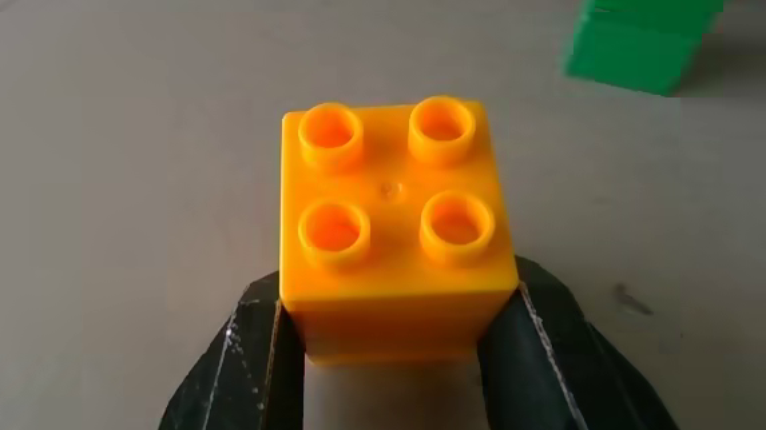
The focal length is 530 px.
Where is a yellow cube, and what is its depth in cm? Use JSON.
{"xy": [399, 266], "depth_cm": 7.4}
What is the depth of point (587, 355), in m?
0.07
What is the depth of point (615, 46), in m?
0.15
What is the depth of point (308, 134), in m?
0.08
